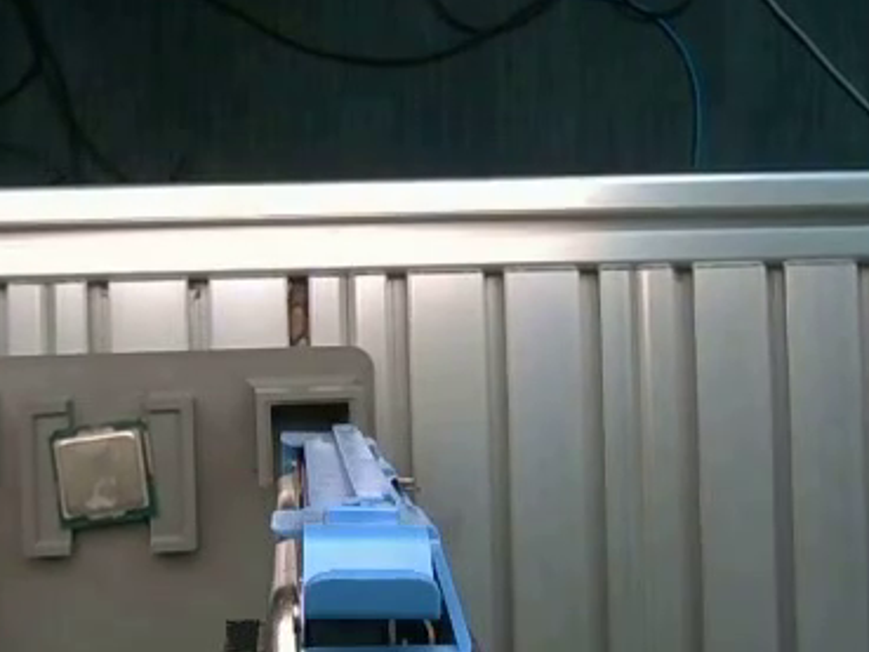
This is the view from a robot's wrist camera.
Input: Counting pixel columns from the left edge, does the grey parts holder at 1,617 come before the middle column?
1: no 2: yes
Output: 2
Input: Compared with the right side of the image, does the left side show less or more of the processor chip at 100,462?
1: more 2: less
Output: 1
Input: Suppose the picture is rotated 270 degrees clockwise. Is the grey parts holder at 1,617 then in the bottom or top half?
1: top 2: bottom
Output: 2
